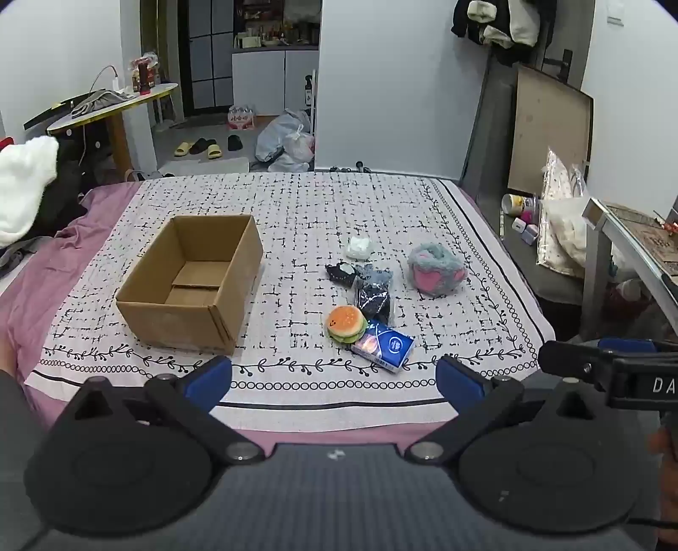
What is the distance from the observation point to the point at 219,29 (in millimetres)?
2282

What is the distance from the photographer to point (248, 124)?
8.080 ft

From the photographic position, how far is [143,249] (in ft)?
1.844

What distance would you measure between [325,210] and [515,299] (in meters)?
0.444

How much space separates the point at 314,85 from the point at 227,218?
1.480 m

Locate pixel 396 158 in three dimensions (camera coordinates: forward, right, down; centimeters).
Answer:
(173.9, 36.3, -73.5)

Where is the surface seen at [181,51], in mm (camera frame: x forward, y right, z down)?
(2357, -1625, -2454)

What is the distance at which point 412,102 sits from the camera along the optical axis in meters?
1.491

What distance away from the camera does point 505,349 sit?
428 millimetres

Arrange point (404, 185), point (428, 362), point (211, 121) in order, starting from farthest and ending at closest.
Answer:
point (211, 121)
point (404, 185)
point (428, 362)

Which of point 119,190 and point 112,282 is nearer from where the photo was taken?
point 112,282

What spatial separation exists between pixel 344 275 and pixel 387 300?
0.093 meters

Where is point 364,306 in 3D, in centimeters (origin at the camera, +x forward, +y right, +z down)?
(45.4, 4.2, 3.4)

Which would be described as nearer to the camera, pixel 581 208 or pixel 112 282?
pixel 112 282

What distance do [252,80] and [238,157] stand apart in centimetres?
97.5

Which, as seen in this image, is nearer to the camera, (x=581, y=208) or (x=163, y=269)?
(x=163, y=269)

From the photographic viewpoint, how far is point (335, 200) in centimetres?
73.1

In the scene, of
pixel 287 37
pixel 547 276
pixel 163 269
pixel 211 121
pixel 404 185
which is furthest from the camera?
pixel 211 121

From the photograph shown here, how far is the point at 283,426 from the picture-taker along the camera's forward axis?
13.56 inches

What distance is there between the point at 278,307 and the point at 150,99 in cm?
89.0

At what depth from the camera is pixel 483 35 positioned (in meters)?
0.932

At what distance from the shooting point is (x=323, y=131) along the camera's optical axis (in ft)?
5.325

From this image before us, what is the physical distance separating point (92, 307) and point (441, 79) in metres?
1.802
